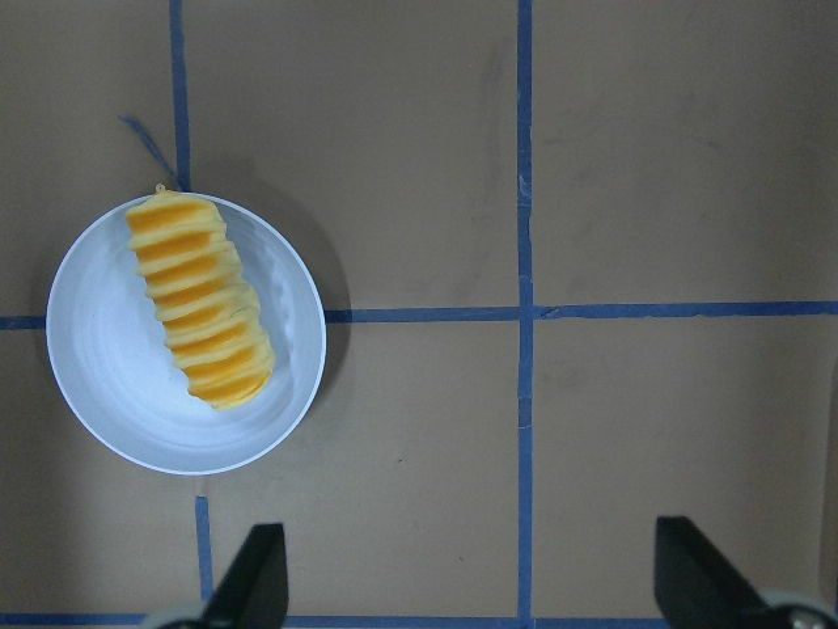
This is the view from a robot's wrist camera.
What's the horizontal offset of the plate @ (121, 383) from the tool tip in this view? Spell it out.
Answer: Left twenty-four centimetres.
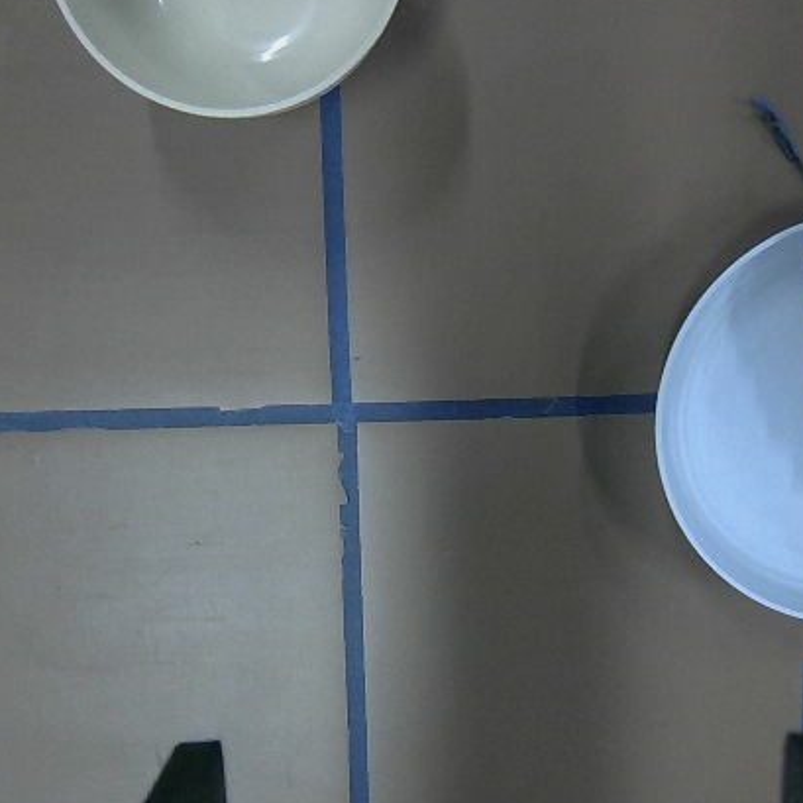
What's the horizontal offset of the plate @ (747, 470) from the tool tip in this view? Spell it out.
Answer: Right fifteen centimetres.
